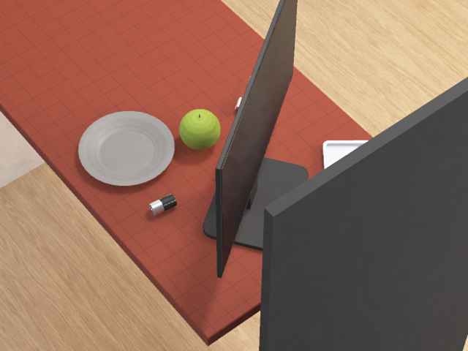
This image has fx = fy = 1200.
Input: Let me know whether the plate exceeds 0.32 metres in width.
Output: Nope
